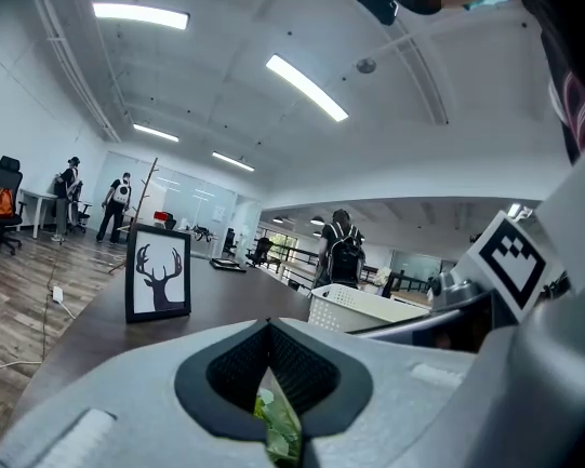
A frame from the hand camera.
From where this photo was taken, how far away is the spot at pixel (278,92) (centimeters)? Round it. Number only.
247
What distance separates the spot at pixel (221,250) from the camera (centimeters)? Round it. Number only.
463
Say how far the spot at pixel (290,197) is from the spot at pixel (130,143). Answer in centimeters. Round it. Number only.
488
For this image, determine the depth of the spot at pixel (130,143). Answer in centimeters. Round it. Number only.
288
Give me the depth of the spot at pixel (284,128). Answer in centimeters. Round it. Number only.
331
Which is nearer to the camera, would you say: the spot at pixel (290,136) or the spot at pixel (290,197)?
spot at pixel (290,136)
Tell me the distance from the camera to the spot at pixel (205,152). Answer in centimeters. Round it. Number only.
426
